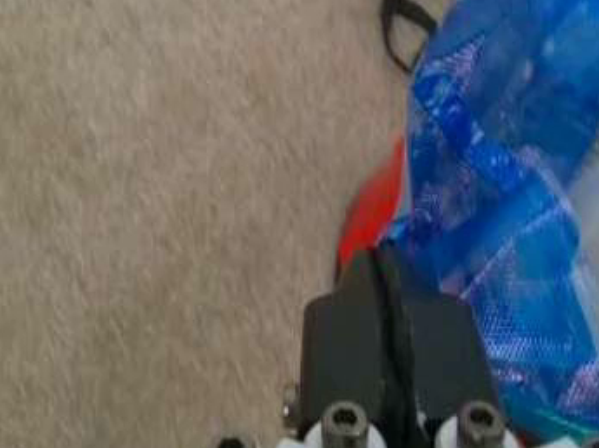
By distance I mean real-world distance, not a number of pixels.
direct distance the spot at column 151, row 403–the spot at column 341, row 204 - 170 millimeters
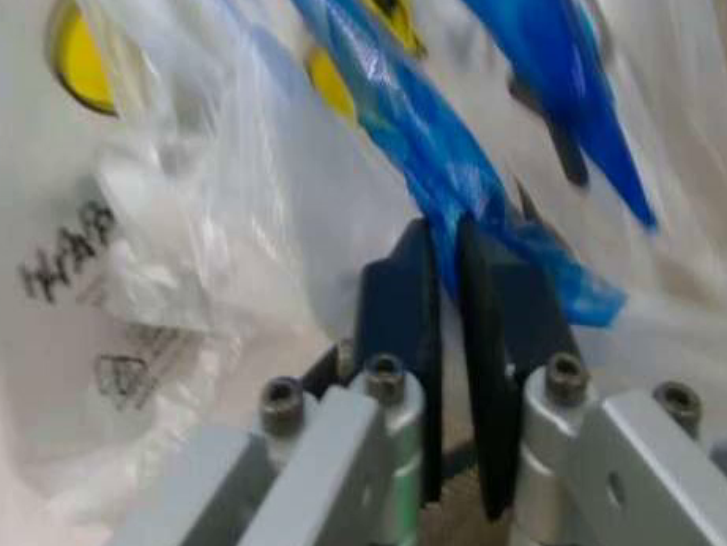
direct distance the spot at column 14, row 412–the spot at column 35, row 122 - 109 millimeters
